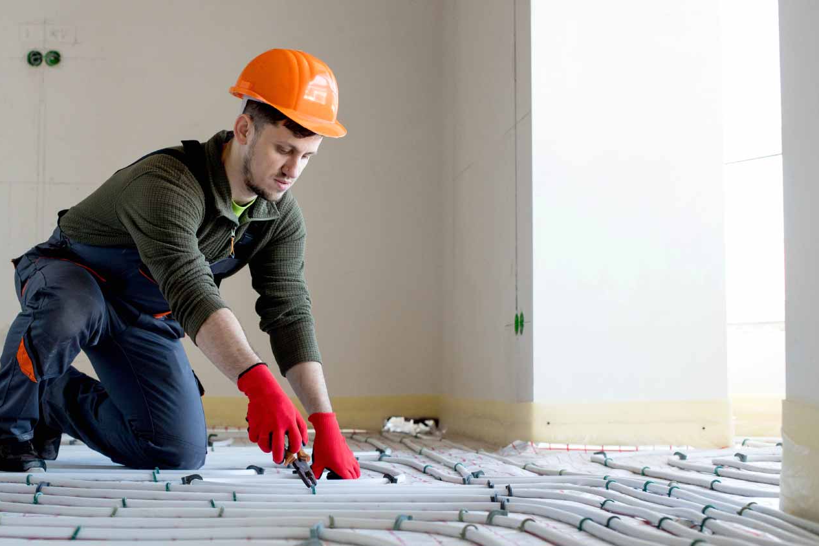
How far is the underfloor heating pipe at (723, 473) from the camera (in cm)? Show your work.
Edge pixels: (668, 464), (780, 480)
Real size ≈ 28.5 cm
Size in pixels = sqrt((780 - 668)^2 + (480 - 464)^2) = 113 px
Focal length ≈ 880 px
Depth = focal length * real size / size in pixels = 880 * 28.5 / 113 = 221.9 cm
